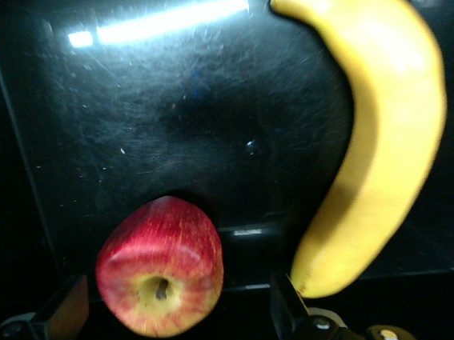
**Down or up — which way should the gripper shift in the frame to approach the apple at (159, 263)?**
up

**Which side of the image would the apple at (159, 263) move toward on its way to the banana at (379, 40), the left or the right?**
right

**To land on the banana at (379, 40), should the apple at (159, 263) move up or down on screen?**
up

